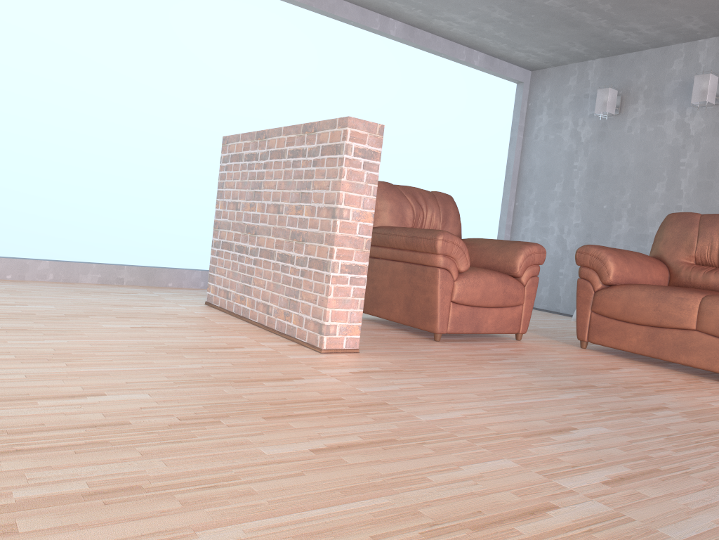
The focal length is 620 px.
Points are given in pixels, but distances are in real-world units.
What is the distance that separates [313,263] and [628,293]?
195cm

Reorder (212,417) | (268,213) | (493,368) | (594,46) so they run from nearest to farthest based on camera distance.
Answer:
(212,417) < (493,368) < (268,213) < (594,46)

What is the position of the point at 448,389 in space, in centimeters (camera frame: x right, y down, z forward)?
(34, 46, 237)

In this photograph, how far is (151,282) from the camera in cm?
454

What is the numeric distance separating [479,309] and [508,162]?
341 cm

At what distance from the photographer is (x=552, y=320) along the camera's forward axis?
5475 mm

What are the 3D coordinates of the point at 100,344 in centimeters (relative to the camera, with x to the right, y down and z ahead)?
(-102, 29, 245)

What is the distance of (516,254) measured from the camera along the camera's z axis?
3.83m

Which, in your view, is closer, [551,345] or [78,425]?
[78,425]

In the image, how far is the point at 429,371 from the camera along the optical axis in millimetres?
2669

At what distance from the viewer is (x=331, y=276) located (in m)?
2.77

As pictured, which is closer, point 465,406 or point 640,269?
point 465,406

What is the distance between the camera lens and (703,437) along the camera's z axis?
2106 millimetres

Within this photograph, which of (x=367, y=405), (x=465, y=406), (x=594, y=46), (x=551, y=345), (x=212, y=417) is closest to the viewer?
(x=212, y=417)

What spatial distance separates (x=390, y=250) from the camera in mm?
3743

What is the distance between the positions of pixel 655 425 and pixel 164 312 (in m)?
2.47

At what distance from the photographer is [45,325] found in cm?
271

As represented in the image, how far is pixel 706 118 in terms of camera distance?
5.08 m

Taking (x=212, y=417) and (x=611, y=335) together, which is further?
(x=611, y=335)

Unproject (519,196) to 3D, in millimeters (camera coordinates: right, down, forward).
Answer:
(1695, -779, 6609)

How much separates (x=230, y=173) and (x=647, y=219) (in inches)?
145

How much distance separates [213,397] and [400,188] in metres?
2.57

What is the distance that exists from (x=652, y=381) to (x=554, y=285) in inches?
126
